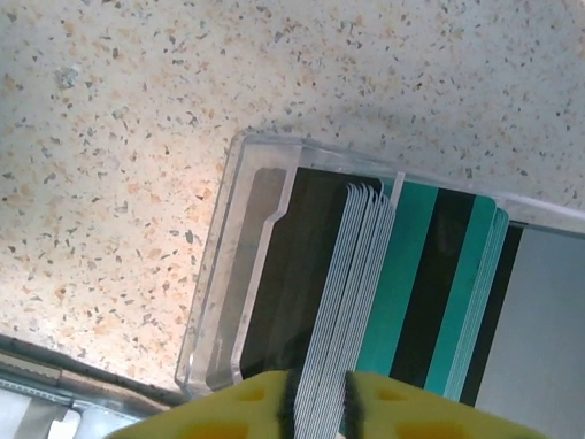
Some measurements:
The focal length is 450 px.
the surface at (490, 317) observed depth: 5.5 inches
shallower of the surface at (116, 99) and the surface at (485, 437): the surface at (485, 437)
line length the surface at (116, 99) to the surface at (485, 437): 6.4 inches
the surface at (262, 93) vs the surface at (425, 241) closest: the surface at (425, 241)
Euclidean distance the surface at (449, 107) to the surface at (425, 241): 3.4 inches
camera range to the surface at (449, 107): 7.6 inches
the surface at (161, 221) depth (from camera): 7.0 inches
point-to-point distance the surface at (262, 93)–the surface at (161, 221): 2.5 inches
